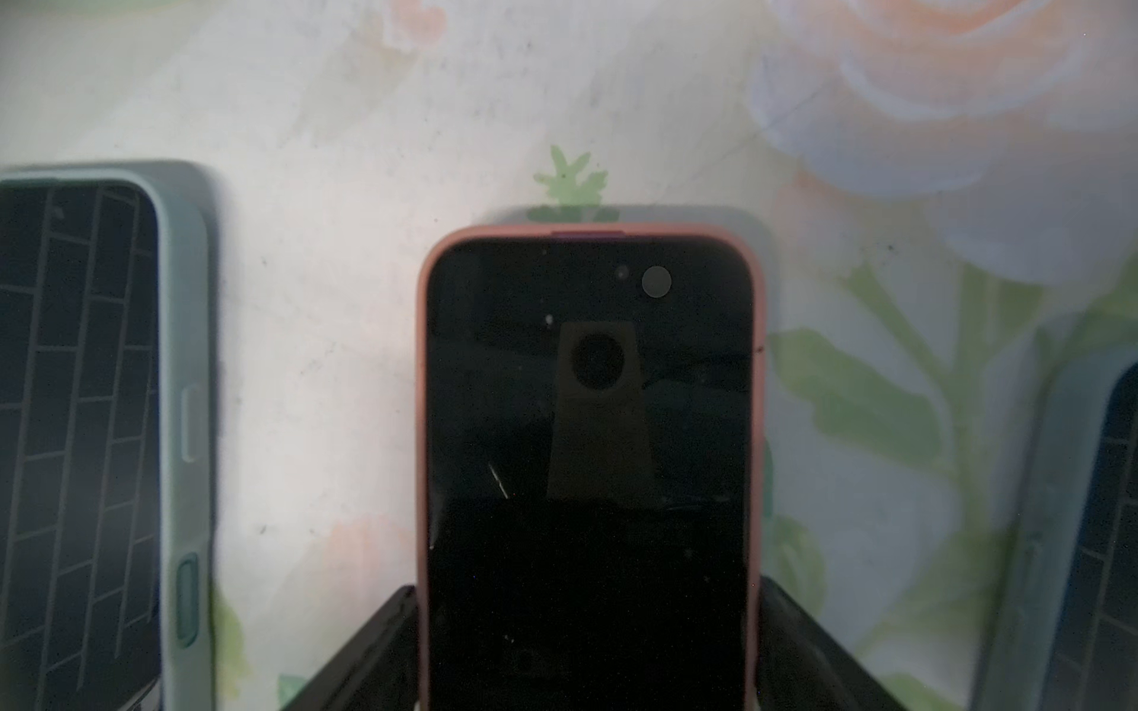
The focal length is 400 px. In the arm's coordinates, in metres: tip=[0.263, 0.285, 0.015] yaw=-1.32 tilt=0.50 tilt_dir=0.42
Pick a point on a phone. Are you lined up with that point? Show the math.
Phone: at (590, 364)
Spot straight below the gripper: (576, 596)
Offset right in the picture ≈ 0.004 m
Offset up in the picture ≈ 0.052 m
Picture right, in the arm's axes = (cos(yaw), sin(yaw)) = (cos(-1.32), sin(-1.32)) = (0.248, -0.969)
Picture up, in the arm's axes = (-sin(yaw), cos(yaw)) = (0.969, 0.248)
Move = offset right × picture right + offset up × picture up = 0.004 × (0.248, -0.969) + 0.052 × (0.969, 0.248) = (0.051, 0.009) m
New position = tip + move = (0.263, 0.285) + (0.051, 0.009) = (0.314, 0.294) m
Distance to move = √(0.051² + 0.009²) = 0.052 m
Lined up (within 0.02 m)? 0.052 ≥ 0.02, so no
